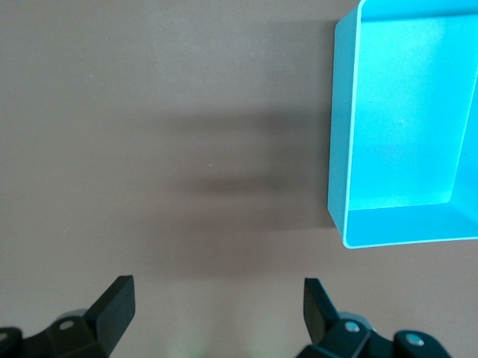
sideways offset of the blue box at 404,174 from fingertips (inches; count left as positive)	-11.5
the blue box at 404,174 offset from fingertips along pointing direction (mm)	327
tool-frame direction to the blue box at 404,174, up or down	up
